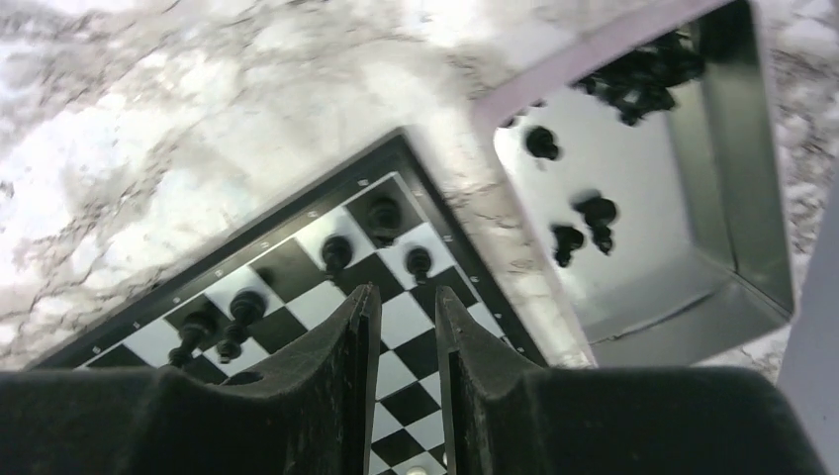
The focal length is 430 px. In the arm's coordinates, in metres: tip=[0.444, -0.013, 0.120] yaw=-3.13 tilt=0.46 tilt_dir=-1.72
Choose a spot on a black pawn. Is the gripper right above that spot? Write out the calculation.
Black pawn: at (199, 327)
Spot straight below the gripper: (400, 212)
Offset right in the image ≈ -0.116 m
Offset up in the image ≈ -0.063 m
Image right, in the arm's axes = (cos(yaw), sin(yaw)) = (cos(-3.13), sin(-3.13)) = (-1.000, -0.012)
Image up, in the arm's axes = (-sin(yaw), cos(yaw)) = (0.012, -1.000)
Move = offset right · image right + offset up · image up = -0.116 · (-1.000, -0.012) + (-0.063) · (0.012, -1.000) = (0.115, 0.064) m
Target = tip + move = (0.444, -0.013) + (0.115, 0.064) = (0.559, 0.051) m
Length of the move = √(0.115² + 0.064²) = 0.132 m
Lined up (within 0.02 m)? 0.132 ≥ 0.02, so no
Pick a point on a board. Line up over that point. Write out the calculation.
Board: at (272, 251)
Spot straight below the gripper: (400, 212)
Offset right in the image ≈ -0.069 m
Offset up in the image ≈ -0.020 m
Image right, in the arm's axes = (cos(yaw), sin(yaw)) = (cos(-3.13), sin(-3.13)) = (-1.000, -0.012)
Image up, in the arm's axes = (-sin(yaw), cos(yaw)) = (0.012, -1.000)
Move = offset right · image right + offset up · image up = -0.069 · (-1.000, -0.012) + (-0.020) · (0.012, -1.000) = (0.069, 0.021) m
Target = tip + move = (0.444, -0.013) + (0.069, 0.021) = (0.513, 0.008) m
Length of the move = √(0.069² + 0.021²) = 0.072 m
Lined up to begin with (within 0.02 m)? 0.072 ≥ 0.02, so no
